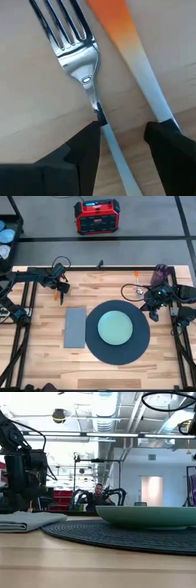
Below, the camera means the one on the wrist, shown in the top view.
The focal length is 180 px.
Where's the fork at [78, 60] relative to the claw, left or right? left
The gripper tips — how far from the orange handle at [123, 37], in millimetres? 56 millimetres
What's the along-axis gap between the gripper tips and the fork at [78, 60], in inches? 0.3 inches
